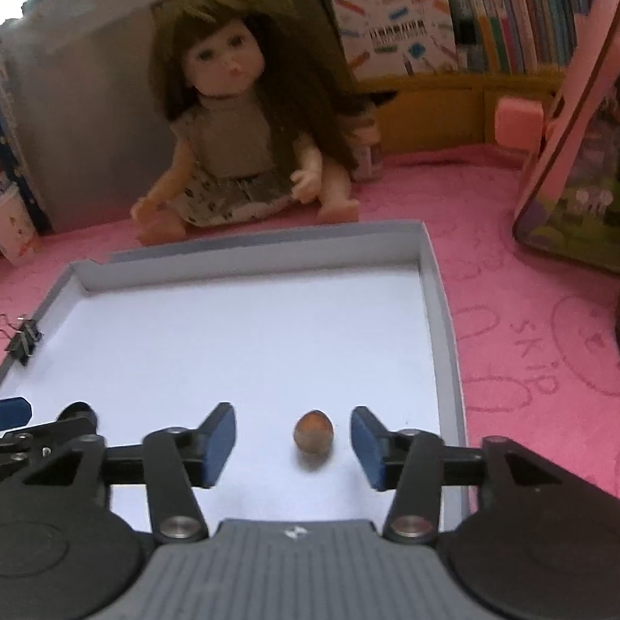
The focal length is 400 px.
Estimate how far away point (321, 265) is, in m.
0.284
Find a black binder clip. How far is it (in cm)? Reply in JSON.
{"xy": [25, 340], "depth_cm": 26.1}
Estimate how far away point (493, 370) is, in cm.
20.1
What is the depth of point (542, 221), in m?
0.236
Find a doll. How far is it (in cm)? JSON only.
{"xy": [261, 116], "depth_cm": 31.3}
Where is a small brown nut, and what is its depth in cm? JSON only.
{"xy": [315, 430], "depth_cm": 18.3}
